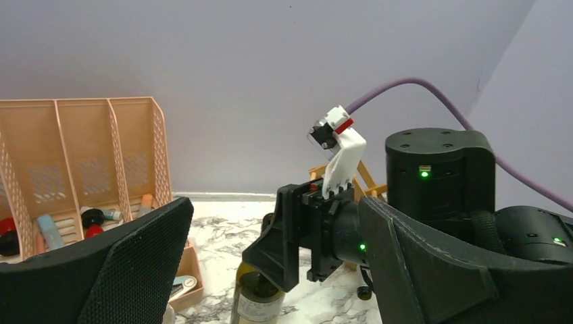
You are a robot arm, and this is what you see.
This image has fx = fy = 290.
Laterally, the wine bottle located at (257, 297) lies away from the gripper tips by 3 cm to the left.
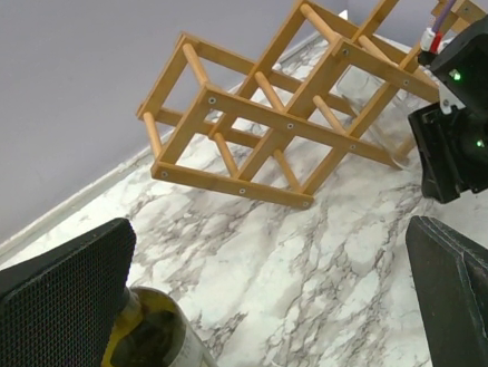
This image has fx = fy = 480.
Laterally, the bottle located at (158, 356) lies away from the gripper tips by 9 cm to the left.
